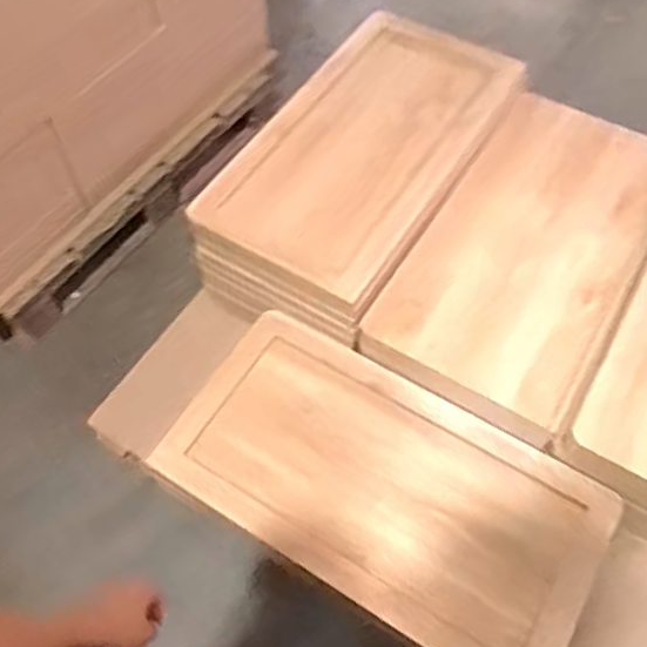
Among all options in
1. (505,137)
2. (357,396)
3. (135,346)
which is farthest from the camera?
(135,346)

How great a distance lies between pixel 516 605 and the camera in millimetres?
1092

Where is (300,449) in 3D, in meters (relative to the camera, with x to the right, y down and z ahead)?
(-0.042, 0.227, 1.241)

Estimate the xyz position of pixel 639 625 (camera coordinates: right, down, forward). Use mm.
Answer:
(532, 508, 1157)

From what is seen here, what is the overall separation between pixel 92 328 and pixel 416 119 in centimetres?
92.5

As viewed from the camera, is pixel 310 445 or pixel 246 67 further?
pixel 246 67

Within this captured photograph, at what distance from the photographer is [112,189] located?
1660 millimetres

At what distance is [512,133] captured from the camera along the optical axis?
1457mm

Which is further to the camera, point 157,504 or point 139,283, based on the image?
point 139,283

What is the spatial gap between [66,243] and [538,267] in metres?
1.058

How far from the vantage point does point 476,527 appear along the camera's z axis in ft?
3.860

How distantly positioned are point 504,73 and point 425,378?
681mm

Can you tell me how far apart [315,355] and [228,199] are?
0.350m

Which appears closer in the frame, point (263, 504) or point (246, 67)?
point (263, 504)

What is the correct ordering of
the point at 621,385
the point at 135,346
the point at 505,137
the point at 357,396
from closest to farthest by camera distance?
the point at 621,385, the point at 357,396, the point at 505,137, the point at 135,346

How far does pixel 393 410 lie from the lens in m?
1.295

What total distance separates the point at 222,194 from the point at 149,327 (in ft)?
1.680

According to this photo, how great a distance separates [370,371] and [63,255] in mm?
802

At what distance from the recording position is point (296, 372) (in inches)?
51.24

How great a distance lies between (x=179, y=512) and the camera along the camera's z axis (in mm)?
1484

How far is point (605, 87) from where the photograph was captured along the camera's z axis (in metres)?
1.997

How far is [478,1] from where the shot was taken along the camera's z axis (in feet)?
7.151

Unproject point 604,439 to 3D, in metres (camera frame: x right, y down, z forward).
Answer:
(0.458, 0.190, 1.120)
